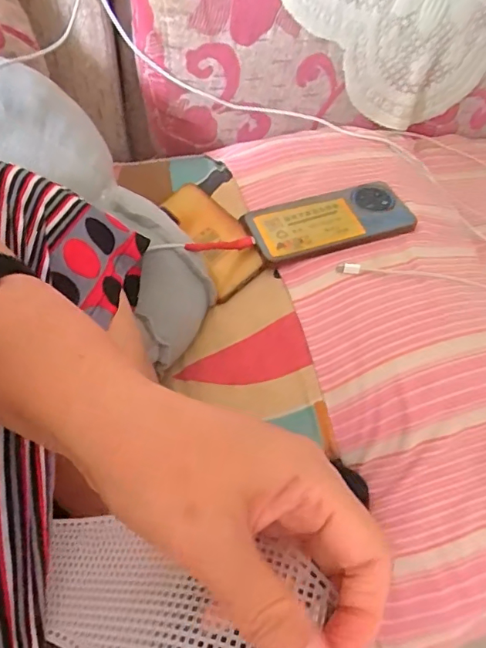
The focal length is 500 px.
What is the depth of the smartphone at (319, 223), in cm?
51.1
